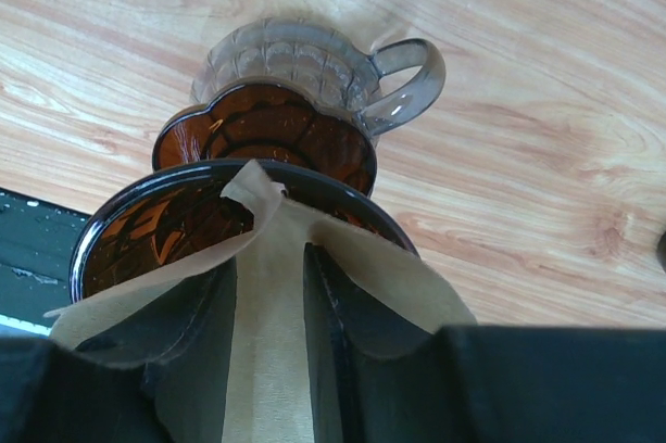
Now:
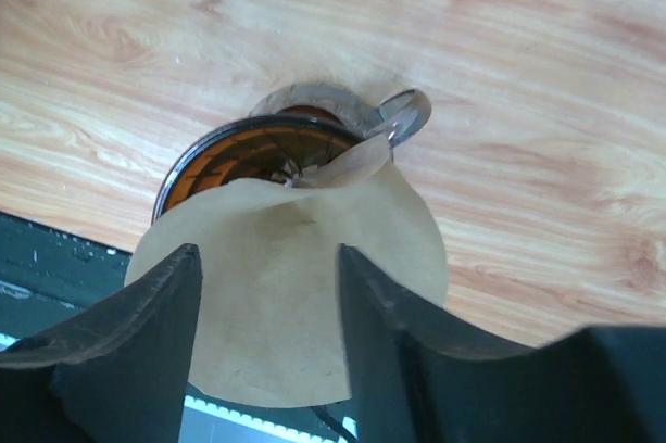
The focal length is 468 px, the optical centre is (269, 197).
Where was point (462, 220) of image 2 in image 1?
[440, 184]
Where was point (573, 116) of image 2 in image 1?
[580, 79]
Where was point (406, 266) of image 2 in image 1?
hidden
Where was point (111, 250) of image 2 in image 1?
[32, 201]
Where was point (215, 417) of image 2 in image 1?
hidden
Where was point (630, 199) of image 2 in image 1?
[616, 170]
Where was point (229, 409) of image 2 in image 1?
hidden
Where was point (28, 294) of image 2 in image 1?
out of view
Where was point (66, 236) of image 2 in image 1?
out of view
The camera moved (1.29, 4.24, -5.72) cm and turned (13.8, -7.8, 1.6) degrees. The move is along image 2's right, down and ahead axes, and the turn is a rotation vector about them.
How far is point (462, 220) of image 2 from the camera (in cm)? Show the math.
Match in image 1: (440, 184)
Lens distortion: small
Without the rotation = (440, 184) rotated by (-13.8, 7.8, -1.6) degrees = (523, 295)
Shift in y = 295 - 220 = 75 px
Pixels from centre = 295 - 197 = 98 px
Depth = (focal length * move down - pixels from centre * move ahead) / shift = (468 * 4.24 - 98 * (-5.72)) / 75 = (1984.32 - (-560.56)) / 75 = 2544.88 / 75 = 33.9 cm
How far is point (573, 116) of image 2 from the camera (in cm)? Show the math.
Match in image 1: (580, 79)
Lens distortion: small
Without the rotation = (580, 79) rotated by (-13.8, 7.8, -1.6) degrees = (666, 178)
Shift in x = 666 - 573 = 93 px
Pixels from centre = 666 - 269 = 397 px
Depth = (focal length * move right - pixels from centre * move ahead) / shift = (468 * 1.29 - 397 * (-5.72)) / 93 = (603.72 - (-2270.84)) / 93 = 2874.56 / 93 = 30.9 cm
